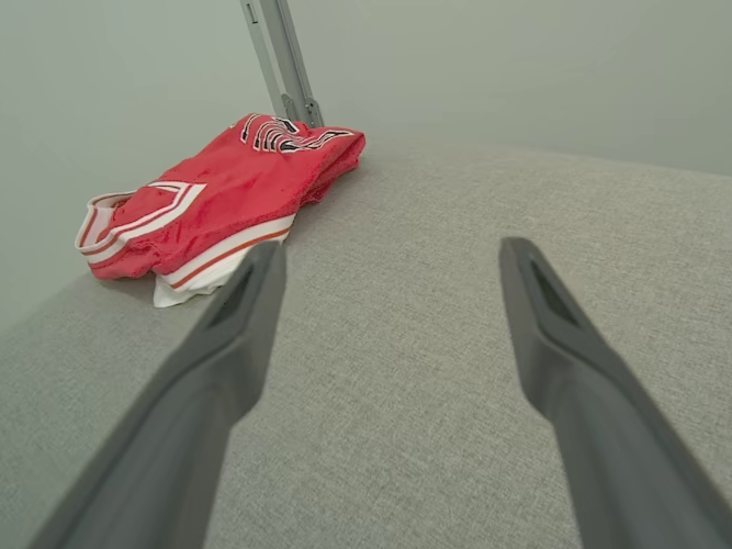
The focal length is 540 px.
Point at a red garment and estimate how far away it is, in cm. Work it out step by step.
Position in the image: (180, 226)
Endpoints: (96, 275), (361, 133)
Size in the image = sqrt((361 - 96)^2 + (275 - 133)^2) = 301 px
True size: about 25.5 cm
Depth = focal length * true size / size in the image = 540 * 25.5 / 301 = 45.7 cm
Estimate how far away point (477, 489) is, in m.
0.238
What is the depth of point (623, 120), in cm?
77.7
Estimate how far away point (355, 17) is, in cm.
98.9
